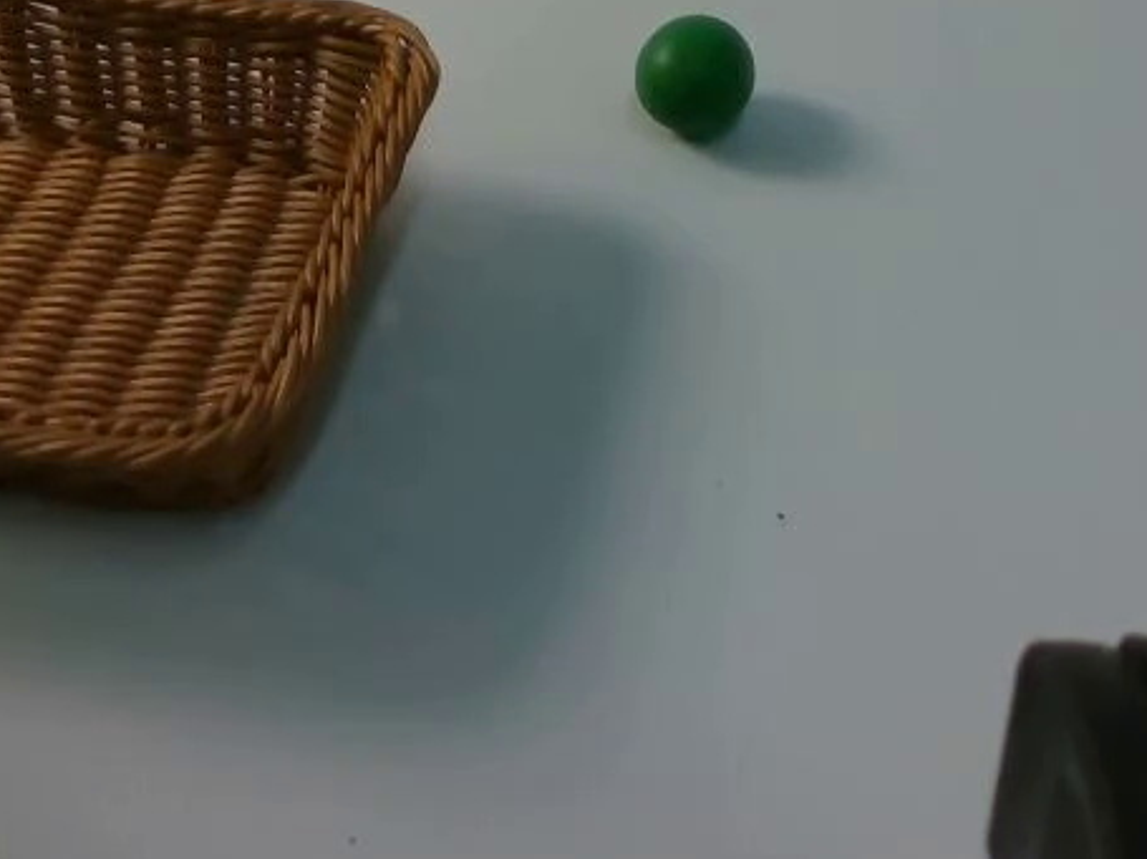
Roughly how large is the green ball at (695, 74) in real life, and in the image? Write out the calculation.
Physical size ~ 4.1 cm
Edge pixels: (663, 122), (728, 25)
Size in the image = sqrt((728 - 663)**2 + (122 - 25)**2) = 117 px
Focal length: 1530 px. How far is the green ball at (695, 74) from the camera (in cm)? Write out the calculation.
Depth = focal length * physical size / size in the image = 1530 * 4.1 / 117 = 53.6 cm
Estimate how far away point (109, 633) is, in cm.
44.3
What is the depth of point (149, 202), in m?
0.547
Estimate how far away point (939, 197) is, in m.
0.544
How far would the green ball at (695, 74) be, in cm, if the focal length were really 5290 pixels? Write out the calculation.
Depth = focal length * physical size / size in the image = 5290 * 4.1 / 117 = 185.4 cm
